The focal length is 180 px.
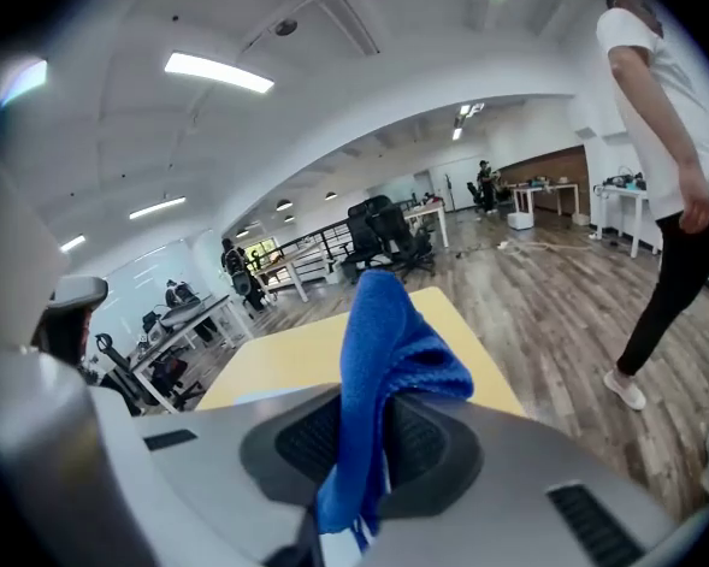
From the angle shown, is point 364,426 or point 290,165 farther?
point 290,165

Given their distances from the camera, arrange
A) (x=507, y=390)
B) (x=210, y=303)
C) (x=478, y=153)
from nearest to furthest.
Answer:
(x=507, y=390)
(x=210, y=303)
(x=478, y=153)

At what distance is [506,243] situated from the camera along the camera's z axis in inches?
87.97

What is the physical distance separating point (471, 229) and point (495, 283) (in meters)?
2.611

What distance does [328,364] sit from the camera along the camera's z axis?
322 mm

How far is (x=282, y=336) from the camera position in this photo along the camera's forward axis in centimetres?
48.8

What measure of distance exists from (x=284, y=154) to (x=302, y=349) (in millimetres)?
3815

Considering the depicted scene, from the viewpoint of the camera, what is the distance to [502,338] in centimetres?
96.2

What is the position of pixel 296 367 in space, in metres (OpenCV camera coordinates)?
(-0.120, 0.171, 0.344)

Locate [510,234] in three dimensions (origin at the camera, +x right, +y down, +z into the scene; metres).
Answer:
(2.707, -0.908, 2.495)

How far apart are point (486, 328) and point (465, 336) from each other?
118.0cm

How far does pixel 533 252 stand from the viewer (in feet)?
5.579

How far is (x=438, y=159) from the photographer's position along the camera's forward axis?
381.8 cm

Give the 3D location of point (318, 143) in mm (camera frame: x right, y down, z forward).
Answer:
(-636, -2351, 2659)

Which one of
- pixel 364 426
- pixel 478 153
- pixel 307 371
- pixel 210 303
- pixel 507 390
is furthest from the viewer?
pixel 478 153

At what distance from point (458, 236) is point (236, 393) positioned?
399.4 cm

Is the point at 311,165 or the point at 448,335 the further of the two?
the point at 311,165

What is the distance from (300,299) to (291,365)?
3.001 meters

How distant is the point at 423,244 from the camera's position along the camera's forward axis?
211.1 centimetres

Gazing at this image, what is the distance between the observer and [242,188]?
366.5 cm

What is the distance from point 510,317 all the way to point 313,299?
264.8 centimetres

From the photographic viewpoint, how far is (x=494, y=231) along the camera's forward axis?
2.901 meters
